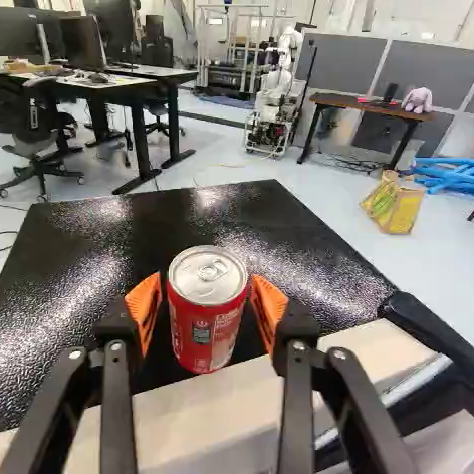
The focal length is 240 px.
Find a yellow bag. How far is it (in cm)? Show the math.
Position in the image: (392, 203)
Edge pixels: (371, 192), (416, 216)
Size in the image = sqrt((416 - 371)^2 + (216 - 192)^2) = 51 px
Real size ≈ 38.4 cm
Distance = focal length * real size / size in the image = 240 * 38.4 / 51 = 180.7 cm
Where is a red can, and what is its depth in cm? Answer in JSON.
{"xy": [207, 282], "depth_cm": 15.9}
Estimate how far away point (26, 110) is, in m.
1.442
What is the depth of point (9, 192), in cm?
187.9
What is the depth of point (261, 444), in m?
0.191
